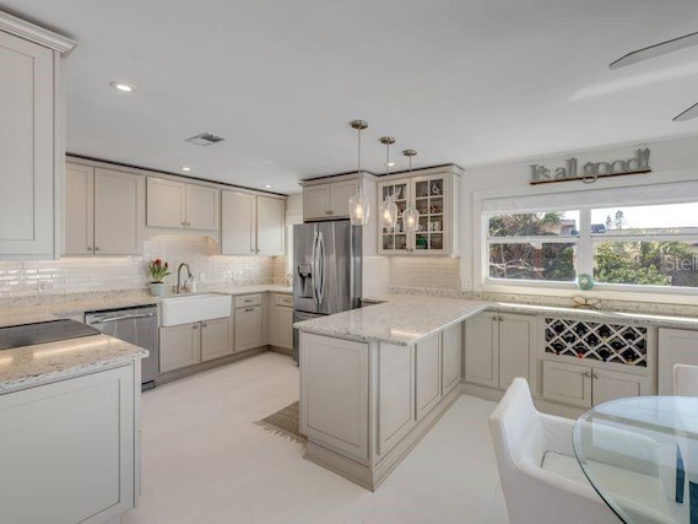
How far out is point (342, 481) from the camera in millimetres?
2201

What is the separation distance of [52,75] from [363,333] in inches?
81.6

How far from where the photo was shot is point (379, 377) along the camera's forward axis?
7.22ft

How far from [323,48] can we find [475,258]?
290 cm

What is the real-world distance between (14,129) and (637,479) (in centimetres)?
294

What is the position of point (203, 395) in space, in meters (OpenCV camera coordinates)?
(-1.47, 1.35, 3.57)

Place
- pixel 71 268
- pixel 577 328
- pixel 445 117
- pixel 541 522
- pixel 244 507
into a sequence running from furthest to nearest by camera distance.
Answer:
pixel 71 268
pixel 577 328
pixel 445 117
pixel 244 507
pixel 541 522

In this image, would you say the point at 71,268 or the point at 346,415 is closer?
the point at 346,415

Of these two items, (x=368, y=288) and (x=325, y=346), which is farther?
(x=368, y=288)

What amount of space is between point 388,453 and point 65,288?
12.1 feet

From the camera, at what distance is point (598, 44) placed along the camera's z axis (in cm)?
158

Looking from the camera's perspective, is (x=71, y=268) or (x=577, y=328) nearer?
(x=577, y=328)

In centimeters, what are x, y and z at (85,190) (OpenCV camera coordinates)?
(-265, -72, 362)

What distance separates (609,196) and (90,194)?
5.10 m

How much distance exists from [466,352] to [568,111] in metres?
2.34

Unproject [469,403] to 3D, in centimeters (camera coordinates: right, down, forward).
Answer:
(118, 138, 332)

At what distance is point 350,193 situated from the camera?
4.13 m

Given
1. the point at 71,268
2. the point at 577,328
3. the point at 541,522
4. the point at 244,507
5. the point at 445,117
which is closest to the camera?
the point at 541,522

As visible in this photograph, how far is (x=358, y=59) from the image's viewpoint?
1.77 meters

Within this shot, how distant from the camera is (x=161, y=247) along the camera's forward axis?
4531 mm

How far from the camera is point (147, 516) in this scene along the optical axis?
194cm

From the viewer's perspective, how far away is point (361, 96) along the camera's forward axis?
2167 mm

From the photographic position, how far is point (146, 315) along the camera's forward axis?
3.73 metres
